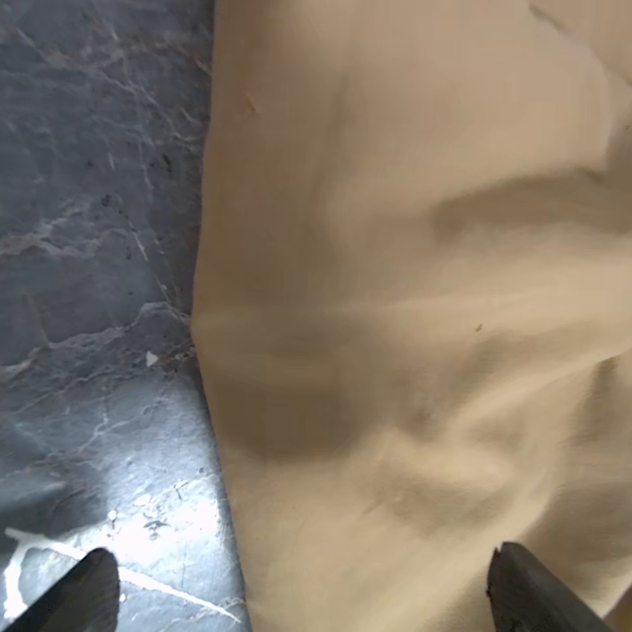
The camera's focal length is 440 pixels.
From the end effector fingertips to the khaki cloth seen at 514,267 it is 83 millimeters.
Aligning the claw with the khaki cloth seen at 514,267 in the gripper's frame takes 51 millimeters to the right and 53 millimeters up.
